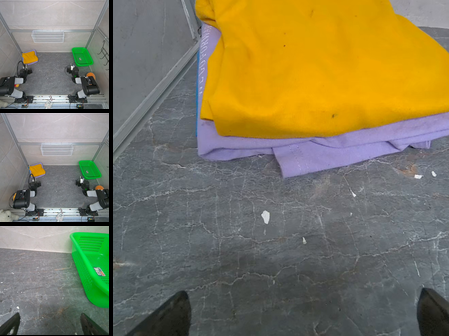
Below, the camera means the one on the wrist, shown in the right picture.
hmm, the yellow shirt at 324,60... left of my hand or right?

right

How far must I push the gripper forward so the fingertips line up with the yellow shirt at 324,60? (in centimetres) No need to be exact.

13 cm

